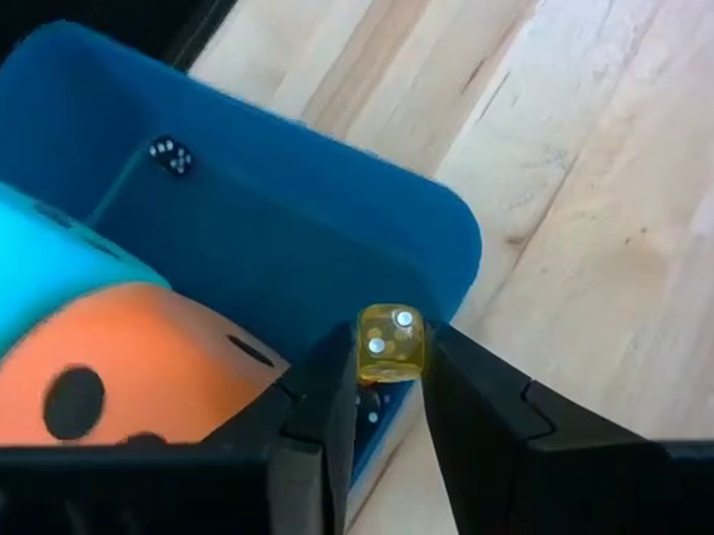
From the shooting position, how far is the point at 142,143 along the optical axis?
230 mm

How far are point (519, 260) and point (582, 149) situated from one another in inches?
1.99

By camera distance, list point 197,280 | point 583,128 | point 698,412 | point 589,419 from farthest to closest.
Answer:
point 197,280 > point 583,128 > point 698,412 > point 589,419

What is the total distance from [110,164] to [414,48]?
15.0 cm

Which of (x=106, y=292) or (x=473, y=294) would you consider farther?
(x=473, y=294)

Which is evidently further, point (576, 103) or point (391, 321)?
point (576, 103)

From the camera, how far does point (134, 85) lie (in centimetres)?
18.3

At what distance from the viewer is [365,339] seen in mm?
102

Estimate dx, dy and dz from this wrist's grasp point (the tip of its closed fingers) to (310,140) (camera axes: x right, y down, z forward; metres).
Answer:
(-0.023, -0.054, 0.028)

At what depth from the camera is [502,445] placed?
6.3 centimetres

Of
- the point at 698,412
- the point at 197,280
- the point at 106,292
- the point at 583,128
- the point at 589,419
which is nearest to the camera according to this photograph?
the point at 589,419

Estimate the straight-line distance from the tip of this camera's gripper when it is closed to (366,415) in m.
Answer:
0.062

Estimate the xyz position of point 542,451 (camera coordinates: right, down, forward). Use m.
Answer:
(0.021, 0.021, 0.055)

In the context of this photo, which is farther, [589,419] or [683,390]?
[683,390]

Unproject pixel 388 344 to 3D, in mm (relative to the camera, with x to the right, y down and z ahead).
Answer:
(7, 16, 101)

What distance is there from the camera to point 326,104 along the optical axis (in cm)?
21.8

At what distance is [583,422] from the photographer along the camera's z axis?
0.062 metres

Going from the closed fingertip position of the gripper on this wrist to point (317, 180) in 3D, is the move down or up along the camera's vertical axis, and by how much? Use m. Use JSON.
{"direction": "up", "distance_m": 0.048}

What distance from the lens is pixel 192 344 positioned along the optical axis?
0.118 m

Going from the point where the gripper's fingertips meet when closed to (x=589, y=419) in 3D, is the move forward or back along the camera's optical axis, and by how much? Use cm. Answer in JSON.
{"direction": "back", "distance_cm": 4.6}

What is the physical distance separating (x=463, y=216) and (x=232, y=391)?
2.75 inches

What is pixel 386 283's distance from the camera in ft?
0.619

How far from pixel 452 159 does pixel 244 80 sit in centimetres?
11.1

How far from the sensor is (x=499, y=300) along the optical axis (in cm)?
17.7

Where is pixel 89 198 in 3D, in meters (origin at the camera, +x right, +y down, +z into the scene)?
(-0.125, -0.032, 0.224)

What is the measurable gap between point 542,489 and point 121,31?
0.300 m
